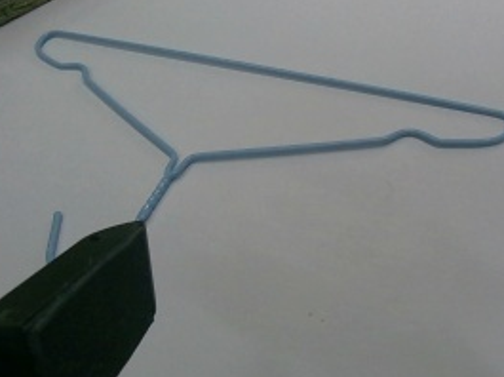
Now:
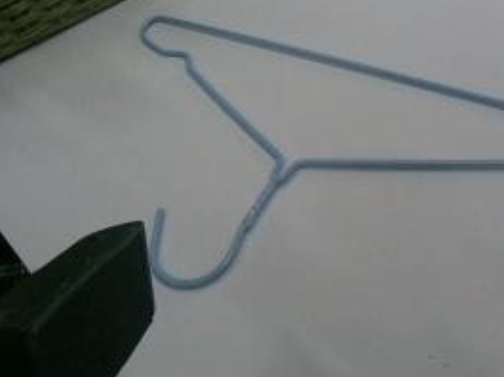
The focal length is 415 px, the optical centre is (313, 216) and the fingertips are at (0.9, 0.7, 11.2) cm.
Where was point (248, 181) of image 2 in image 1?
[143, 179]
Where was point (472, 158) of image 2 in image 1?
[349, 139]
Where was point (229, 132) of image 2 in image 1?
[125, 135]
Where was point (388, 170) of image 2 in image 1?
[275, 156]
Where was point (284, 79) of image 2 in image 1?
[178, 82]
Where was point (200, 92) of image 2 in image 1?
[97, 100]
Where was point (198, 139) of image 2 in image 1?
[95, 145]
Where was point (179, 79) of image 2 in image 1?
[77, 90]
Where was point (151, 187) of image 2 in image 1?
[48, 193]
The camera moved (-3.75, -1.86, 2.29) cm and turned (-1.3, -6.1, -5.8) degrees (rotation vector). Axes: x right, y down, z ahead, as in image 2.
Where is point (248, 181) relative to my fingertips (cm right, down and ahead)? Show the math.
In image 1: (143, 179)
Lens distortion: small
With the camera's turn undone = (143, 179) rotated by (1.3, 6.1, 5.8) degrees = (197, 157)
Disparity in x = 197 - 248 = -51 px
Pixels from centre = 197 - 313 = -116 px
Depth = (focal length * move right - pixels from centre * move ahead) / disparity = (415 * (-3.75) - (-116) * 2.29) / (-51) = (-1556.25 - (-265.64)) / (-51) = -1290.61 / (-51) = 25.3 cm
Right of the camera = (x - centre x) * depth / focal length = (248 - 313) * 25.3 / 415 = -4.0 cm
Down from the camera = (y - centre y) * depth / focal length = (181 - 216) * 25.3 / 415 = -2.1 cm
Offset = (right, down, depth) - fingertips = (-4.0, -2.1, 25.3) - (0.9, 0.7, 11.2) = (-4.9, -2.8, 14.1) cm
Would the fingertips close on that exact spot? no
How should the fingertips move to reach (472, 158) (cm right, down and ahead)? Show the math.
In image 1: (349, 139)
Lens distortion: small
With the camera's turn undone = (349, 139) rotated by (1.3, 6.1, 5.8) degrees = (403, 134)
Disparity in x = 403 - 472 = -69 px
Pixels from centre = 403 - 313 = 90 px
Depth = (focal length * move right - pixels from centre * move ahead) / disparity = (415 * (-3.75) - 90 * 2.29) / (-69) = (-1556.25 - 206.1) / (-69) = -1762.35 / (-69) = 25.5 cm
Right of the camera = (x - centre x) * depth / focal length = (472 - 313) * 25.5 / 415 = 9.8 cm
Down from the camera = (y - centre y) * depth / focal length = (158 - 216) * 25.5 / 415 = -3.6 cm
Offset = (right, down, depth) - fingertips = (9.8, -3.6, 25.5) - (0.9, 0.7, 11.2) = (8.9, -4.3, 14.3) cm
Would the fingertips close on that exact spot? no
